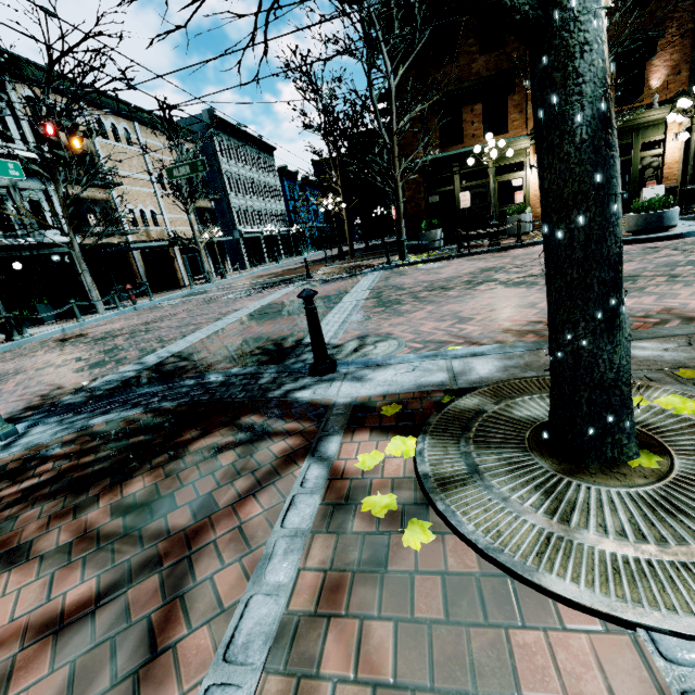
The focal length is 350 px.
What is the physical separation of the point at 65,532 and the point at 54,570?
28 cm

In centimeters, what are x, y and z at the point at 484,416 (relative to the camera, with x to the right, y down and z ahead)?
(91, 46, 230)

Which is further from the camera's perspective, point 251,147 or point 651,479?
point 251,147

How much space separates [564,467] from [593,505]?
0.25 metres

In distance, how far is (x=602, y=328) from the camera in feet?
5.33

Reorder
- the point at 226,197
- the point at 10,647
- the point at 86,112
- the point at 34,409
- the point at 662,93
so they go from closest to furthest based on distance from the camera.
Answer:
the point at 10,647, the point at 34,409, the point at 662,93, the point at 86,112, the point at 226,197

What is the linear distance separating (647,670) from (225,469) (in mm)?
2111

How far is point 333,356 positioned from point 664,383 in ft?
10.3

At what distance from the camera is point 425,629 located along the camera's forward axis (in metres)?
1.20

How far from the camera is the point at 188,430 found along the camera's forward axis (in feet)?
9.91

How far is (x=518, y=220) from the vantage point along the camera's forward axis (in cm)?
1210

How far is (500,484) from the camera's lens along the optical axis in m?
1.71

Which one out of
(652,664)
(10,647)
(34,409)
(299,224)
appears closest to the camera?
(652,664)

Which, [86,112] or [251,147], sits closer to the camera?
[86,112]

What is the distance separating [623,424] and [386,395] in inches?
62.5

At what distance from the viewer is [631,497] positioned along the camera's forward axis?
4.93 feet

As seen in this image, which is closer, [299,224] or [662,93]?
[662,93]

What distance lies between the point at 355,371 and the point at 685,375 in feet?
8.11

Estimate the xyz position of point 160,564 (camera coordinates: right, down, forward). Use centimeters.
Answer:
(-89, 103, 166)

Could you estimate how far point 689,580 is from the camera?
1159 mm

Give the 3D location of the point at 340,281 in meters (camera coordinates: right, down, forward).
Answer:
(-0.24, -2.26, 11.98)

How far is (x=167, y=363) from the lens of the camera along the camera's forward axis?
5.66 metres

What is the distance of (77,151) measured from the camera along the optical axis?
838cm
